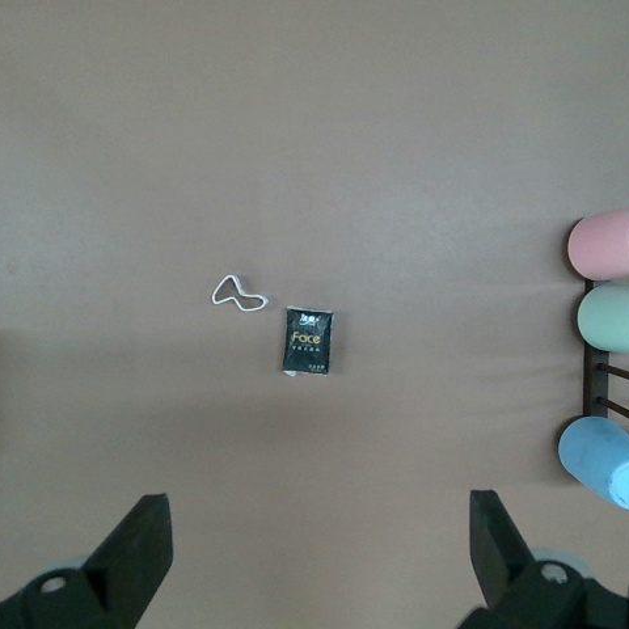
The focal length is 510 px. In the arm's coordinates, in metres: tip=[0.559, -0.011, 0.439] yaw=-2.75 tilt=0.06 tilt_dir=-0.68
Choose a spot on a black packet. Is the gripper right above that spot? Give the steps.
Black packet: at (308, 326)
Going straight down, the gripper lands at: (352, 343)
Gap right in the image: about -0.049 m
Gap up in the image: about 0.022 m
Image right, in the arm's axes = (cos(yaw), sin(yaw)) = (cos(-2.75), sin(-2.75)) = (-0.924, -0.382)
Image up, in the arm's axes = (-sin(yaw), cos(yaw)) = (0.382, -0.924)
Move = gap right * image right + gap up * image up = -0.049 * (-0.924, -0.382) + 0.022 * (0.382, -0.924) = (0.054, -0.002) m
Target = tip + move = (0.559, -0.011) + (0.054, -0.002) = (0.613, -0.013) m
Distance to move = sqrt(0.054^2 + (-0.002)^2) = 0.054 m
Lined up (within 0.02 m)? 0.054 >= 0.02, so no
